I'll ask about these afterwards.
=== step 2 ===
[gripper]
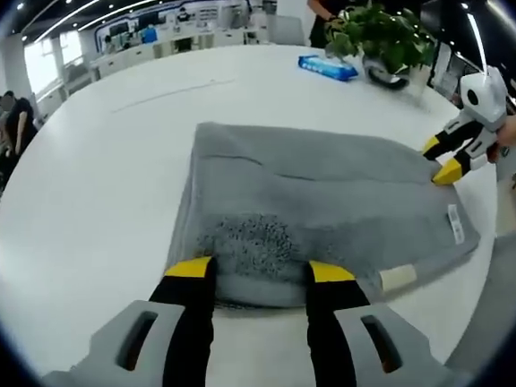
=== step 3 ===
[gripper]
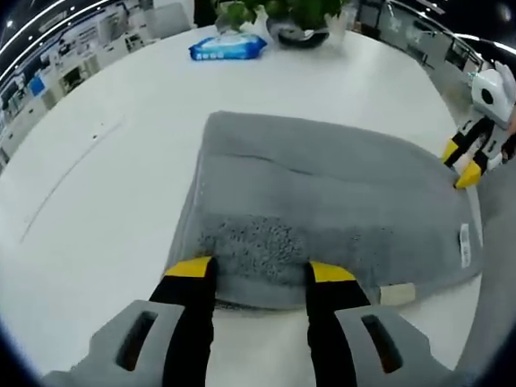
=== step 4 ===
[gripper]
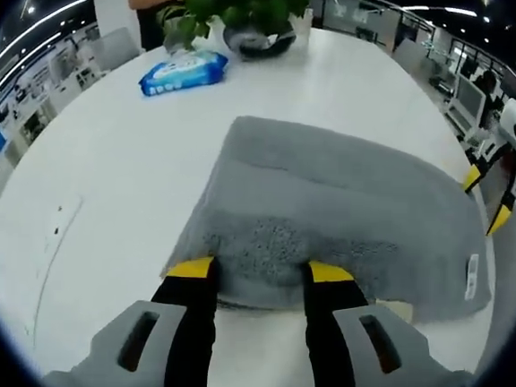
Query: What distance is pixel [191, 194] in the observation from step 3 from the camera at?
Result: Around 6.0 inches.
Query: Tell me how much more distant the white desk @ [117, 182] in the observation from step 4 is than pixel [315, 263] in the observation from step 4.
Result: Around 2.8 inches.
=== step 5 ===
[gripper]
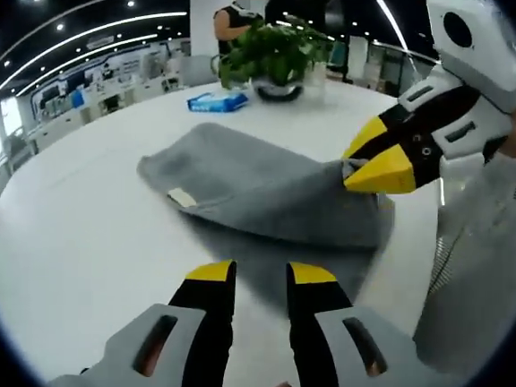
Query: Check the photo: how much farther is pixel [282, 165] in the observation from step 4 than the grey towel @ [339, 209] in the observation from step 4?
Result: Around 0.9 inches.
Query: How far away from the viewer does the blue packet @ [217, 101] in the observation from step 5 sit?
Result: Around 19.4 inches.
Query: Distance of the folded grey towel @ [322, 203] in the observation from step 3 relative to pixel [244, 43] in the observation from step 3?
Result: Around 15.5 inches.
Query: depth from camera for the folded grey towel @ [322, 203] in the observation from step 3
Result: Around 5.4 inches.
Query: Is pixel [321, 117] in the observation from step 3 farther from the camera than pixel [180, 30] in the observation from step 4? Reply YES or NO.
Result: NO.
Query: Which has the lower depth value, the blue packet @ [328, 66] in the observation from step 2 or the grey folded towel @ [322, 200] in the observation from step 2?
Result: The grey folded towel.
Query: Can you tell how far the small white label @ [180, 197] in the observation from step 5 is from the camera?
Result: Around 8.6 inches.
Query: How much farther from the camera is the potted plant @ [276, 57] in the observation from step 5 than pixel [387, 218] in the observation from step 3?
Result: 12.5 inches.
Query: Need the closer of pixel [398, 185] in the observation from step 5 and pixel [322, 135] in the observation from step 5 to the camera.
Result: Pixel [398, 185] in the observation from step 5.
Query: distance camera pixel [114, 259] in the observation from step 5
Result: Around 5.9 inches.
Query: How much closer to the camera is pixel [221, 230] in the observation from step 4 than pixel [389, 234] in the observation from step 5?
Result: 1.8 inches.
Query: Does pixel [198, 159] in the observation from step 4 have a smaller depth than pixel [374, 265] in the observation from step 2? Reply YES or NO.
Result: NO.
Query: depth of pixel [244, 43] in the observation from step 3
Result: Around 12.7 inches.
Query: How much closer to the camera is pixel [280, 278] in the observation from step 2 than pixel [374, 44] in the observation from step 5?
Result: 139.7 inches.
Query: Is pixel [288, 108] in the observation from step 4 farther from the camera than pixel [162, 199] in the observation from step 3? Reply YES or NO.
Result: YES.
